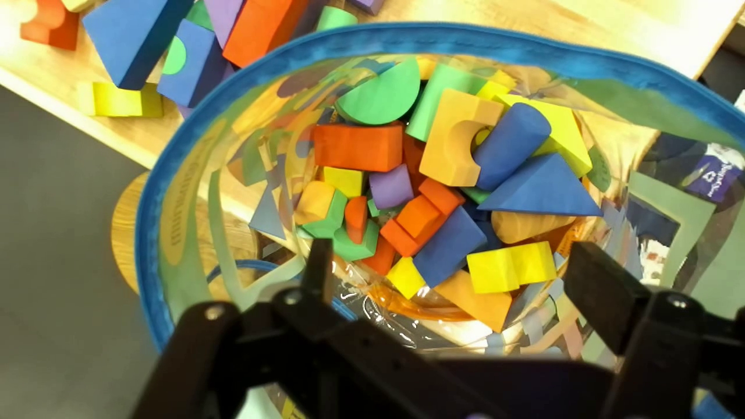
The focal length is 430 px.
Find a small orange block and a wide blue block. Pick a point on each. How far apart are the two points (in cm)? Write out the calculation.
Small orange block: at (353, 147), depth ≈ 38.2 cm
Wide blue block: at (458, 237), depth ≈ 39.5 cm
Difference across the image ≈ 12.7 cm
Depth difference = 39.5 − 38.2 = 1.3 cm
Total distance = √(difference across the image² + depth difference²) = √(12.7² + 1.3²) = 12.8 cm
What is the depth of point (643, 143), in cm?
33.6
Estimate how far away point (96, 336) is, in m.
1.814
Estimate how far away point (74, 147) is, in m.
1.657
